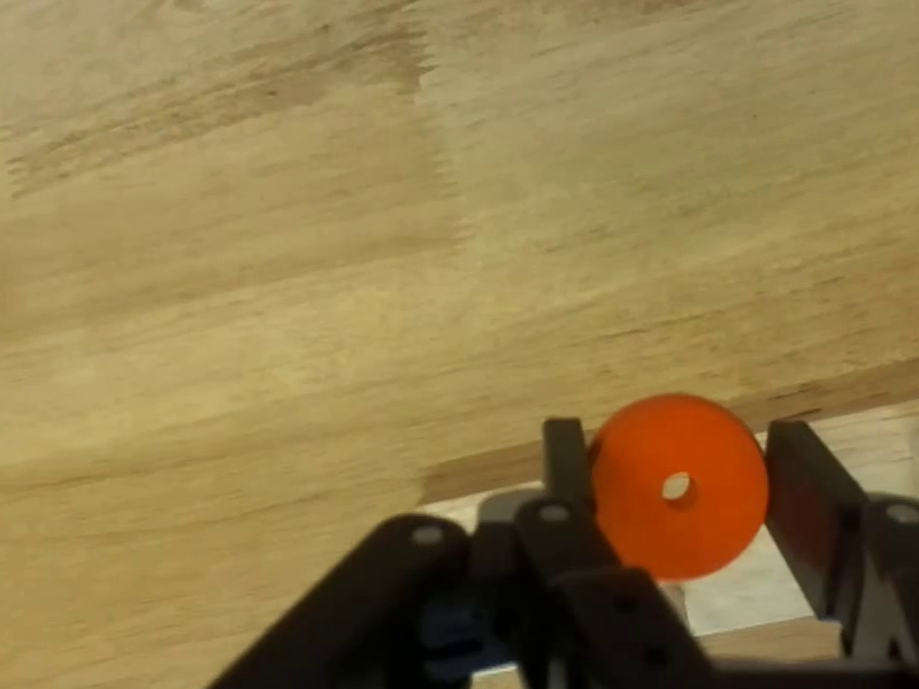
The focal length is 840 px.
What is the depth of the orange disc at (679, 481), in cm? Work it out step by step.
Actual size: about 3.5 cm
Edges: (669, 395), (692, 578)
Size in the image = sqrt((692 - 669)^2 + (578 - 395)^2) = 184 px
Distance = focal length * actual size / size in the image = 840 * 3.5 / 184 = 16.0 cm
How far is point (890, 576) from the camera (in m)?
0.103
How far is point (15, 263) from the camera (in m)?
0.261
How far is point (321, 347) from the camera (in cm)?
25.3
